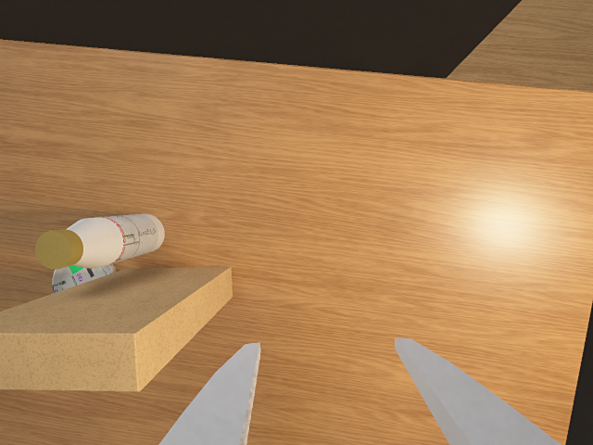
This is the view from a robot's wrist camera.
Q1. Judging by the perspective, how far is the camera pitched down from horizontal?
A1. Approximately 84 degrees

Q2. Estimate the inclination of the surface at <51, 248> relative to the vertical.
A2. Approximately 90 degrees

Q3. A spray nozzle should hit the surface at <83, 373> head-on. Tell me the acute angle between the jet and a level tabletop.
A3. Approximately 90 degrees

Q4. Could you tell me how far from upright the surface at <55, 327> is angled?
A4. Approximately 0 degrees

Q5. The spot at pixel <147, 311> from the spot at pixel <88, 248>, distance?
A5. Approximately 9 cm

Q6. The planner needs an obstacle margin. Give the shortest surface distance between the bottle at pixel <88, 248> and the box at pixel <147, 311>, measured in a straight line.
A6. Approximately 2 cm

